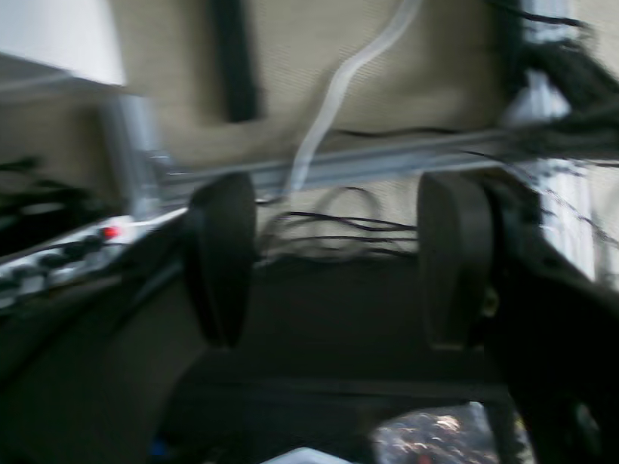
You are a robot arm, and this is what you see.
- extra depth of the spot at (417, 50) over the spot at (441, 247) (centimeters): 66.9
- the spot at (108, 121) range from camera (centimeters): 97.1
- camera-to-spot at (465, 89) distance (centimeters): 74.4
- estimated depth of the spot at (590, 81) (centimeters): 46.7
- larger camera distance the spot at (287, 109) or the spot at (424, 32): spot at (287, 109)
- spatial distance the spot at (465, 89) to the spot at (590, 81) (centimeters): 29.4
